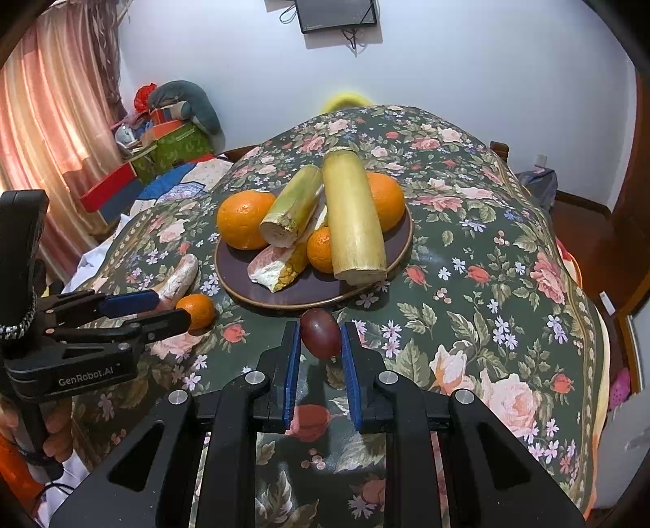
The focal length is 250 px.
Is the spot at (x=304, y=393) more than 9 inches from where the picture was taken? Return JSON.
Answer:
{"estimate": false}
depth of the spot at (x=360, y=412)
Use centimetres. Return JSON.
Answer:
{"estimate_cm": 6.4}
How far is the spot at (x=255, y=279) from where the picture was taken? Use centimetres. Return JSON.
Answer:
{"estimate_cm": 21.0}
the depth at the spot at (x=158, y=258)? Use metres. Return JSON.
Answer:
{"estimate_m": 0.268}
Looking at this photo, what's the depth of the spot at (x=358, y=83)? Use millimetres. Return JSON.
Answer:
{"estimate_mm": 1072}
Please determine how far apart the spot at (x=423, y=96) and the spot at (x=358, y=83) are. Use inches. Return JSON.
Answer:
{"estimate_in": 14.0}
